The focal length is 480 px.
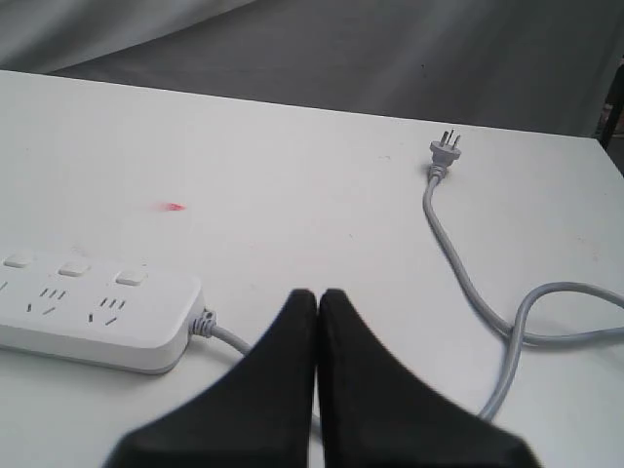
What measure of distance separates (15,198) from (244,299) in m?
0.26

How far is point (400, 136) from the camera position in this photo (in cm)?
62.0

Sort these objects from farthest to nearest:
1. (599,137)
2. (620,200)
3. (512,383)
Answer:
(599,137) > (620,200) > (512,383)

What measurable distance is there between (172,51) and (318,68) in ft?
1.18

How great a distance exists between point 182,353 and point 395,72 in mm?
1002

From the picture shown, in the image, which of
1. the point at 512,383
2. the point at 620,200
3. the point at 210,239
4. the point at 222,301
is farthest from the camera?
the point at 620,200

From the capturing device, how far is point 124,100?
664 mm

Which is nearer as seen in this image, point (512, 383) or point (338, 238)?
point (512, 383)

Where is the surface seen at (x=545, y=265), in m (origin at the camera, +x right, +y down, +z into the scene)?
(0.202, 0.045, 0.418)

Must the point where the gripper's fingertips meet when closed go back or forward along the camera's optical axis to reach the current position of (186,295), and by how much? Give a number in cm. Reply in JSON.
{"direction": "forward", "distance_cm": 19.5}

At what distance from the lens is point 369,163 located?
0.55 meters

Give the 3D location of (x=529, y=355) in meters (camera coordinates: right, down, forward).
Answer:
(0.152, 0.098, 0.336)

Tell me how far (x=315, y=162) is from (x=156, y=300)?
0.28 metres

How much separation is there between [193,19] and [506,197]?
2.959ft

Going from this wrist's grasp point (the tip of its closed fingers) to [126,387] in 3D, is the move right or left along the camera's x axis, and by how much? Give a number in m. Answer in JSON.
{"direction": "left", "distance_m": 0.114}

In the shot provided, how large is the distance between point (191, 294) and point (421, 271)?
192 millimetres

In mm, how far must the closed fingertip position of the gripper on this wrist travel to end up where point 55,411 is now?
232

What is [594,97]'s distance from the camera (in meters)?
1.14

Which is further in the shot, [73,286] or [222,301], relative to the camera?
[222,301]

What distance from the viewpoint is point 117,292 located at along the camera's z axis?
1.033 ft

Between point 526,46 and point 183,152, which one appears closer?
point 183,152

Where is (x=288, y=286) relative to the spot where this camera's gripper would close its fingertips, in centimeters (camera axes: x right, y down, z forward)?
(-2.0, 2.3, 25.8)

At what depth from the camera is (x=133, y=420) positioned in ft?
0.91

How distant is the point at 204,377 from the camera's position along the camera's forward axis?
0.30 meters

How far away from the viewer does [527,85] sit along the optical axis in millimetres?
1152

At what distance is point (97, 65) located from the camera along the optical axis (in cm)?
122.4

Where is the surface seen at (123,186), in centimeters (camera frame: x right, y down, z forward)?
(-18.8, -2.7, 48.4)
